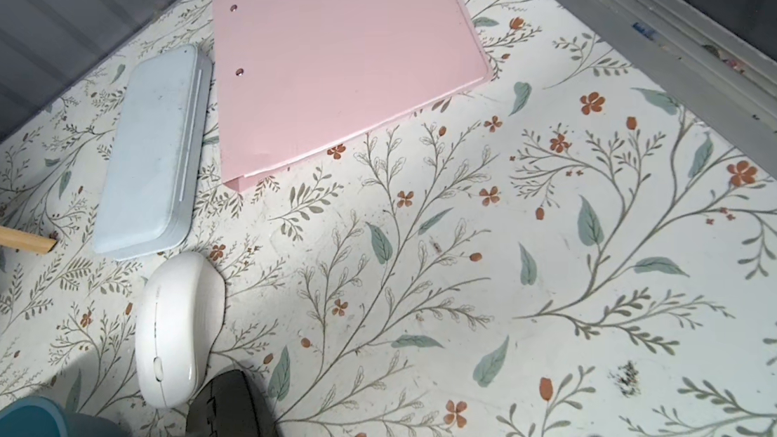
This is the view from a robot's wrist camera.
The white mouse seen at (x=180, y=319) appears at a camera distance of 0.351 m.
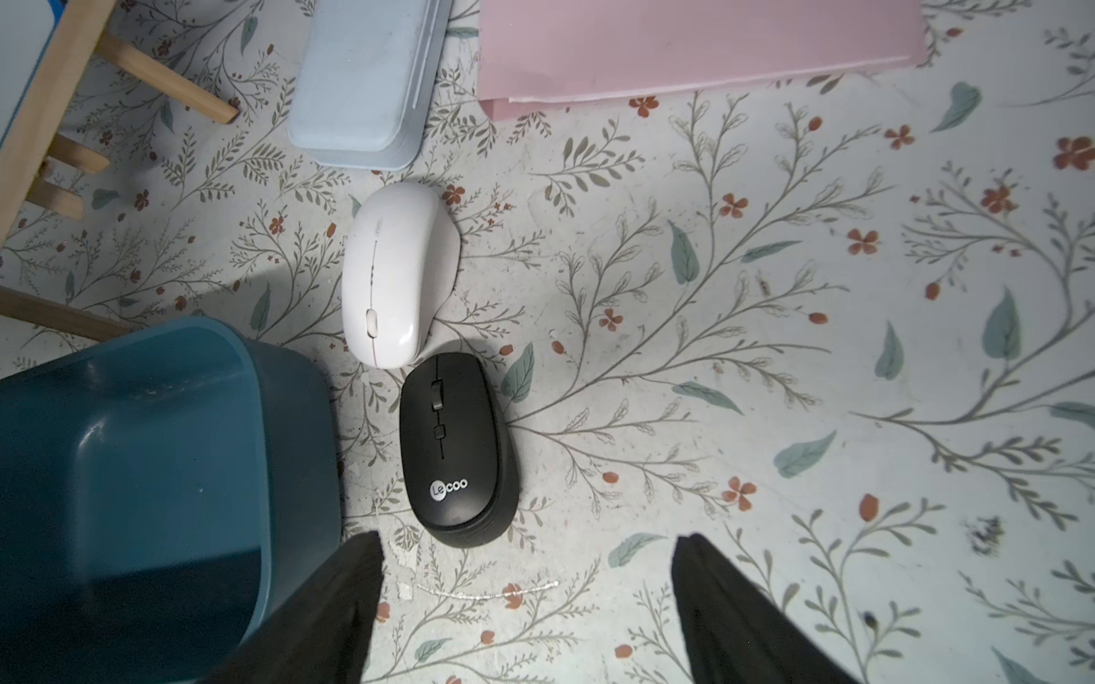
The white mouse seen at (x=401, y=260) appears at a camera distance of 0.221 m.
